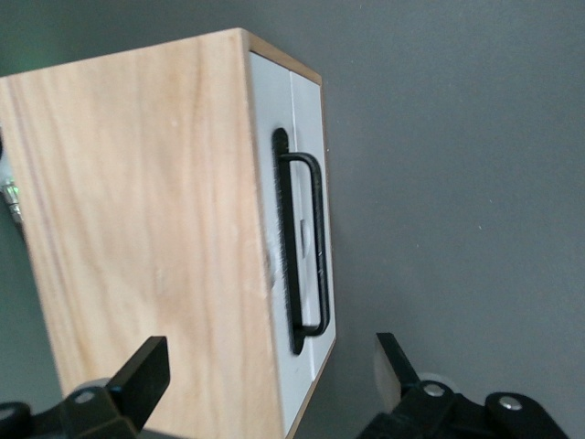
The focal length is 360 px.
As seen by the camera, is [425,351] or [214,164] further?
[425,351]

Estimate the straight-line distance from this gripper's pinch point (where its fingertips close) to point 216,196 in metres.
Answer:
0.14

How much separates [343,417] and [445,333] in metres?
0.20

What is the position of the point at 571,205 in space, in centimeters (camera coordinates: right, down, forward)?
(29.0, -1.9, 36.9)

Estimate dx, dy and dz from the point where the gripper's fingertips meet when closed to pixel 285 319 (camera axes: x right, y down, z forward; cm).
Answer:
(0.2, 2.0, 14.0)

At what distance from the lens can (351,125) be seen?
1.396 ft

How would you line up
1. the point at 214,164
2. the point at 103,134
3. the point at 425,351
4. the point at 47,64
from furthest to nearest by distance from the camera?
the point at 47,64
the point at 425,351
the point at 103,134
the point at 214,164

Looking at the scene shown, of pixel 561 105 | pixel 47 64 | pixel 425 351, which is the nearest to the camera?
pixel 561 105

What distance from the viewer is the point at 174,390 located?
32.7cm

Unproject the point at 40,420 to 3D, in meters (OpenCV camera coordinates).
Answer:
(-0.074, 0.057, 0.102)

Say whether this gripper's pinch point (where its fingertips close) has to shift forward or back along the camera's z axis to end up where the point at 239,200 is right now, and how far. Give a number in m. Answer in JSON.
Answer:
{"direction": "forward", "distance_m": 0.094}

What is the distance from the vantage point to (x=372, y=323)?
0.47 meters

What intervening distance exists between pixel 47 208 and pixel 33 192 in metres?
0.02

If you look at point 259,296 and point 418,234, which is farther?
point 418,234

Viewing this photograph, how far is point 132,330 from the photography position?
1.079ft

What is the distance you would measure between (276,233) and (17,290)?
634 millimetres

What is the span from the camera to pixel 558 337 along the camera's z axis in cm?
39.9

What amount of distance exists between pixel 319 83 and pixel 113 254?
0.29 metres

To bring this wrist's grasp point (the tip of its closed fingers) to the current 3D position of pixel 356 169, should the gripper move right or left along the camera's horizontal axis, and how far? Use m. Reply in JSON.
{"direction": "right", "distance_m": 0.086}

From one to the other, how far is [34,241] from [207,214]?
8.25 inches

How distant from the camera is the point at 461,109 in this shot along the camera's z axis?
0.38m

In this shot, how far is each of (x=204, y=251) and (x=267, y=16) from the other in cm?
31.6

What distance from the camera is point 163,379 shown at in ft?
0.48

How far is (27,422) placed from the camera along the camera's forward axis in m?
0.10

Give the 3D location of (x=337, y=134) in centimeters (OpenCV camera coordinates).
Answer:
(5.2, -10.8, 43.3)

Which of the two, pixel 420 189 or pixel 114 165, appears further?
pixel 420 189

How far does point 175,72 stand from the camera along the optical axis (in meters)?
0.25
